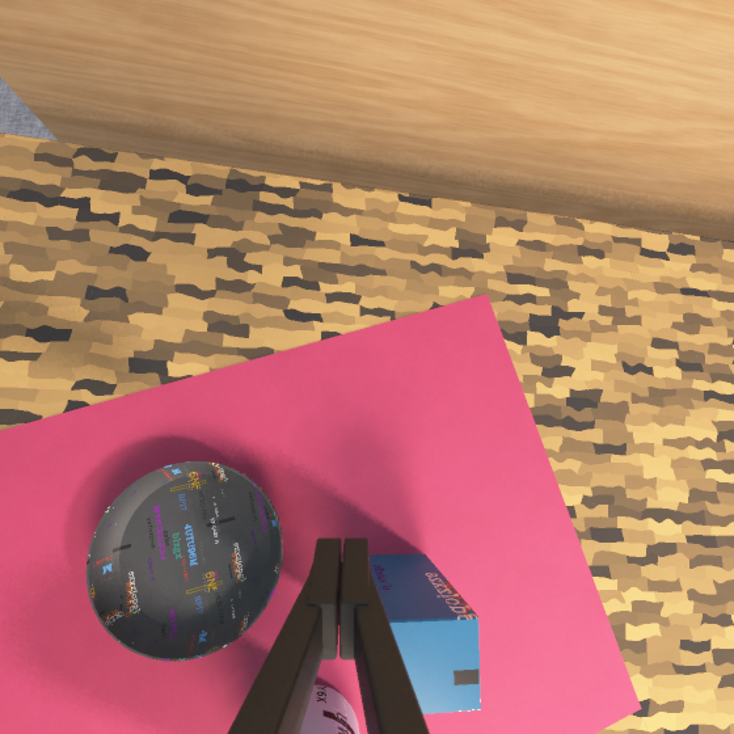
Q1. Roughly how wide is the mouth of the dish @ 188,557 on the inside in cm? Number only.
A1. 11.7

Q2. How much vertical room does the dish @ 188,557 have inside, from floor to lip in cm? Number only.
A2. 1.8

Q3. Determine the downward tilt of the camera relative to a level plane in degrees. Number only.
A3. 78

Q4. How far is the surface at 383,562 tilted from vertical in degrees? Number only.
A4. 0

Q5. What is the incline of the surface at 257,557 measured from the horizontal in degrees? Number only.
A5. 0

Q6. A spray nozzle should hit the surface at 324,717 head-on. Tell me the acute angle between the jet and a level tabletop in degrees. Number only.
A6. 0

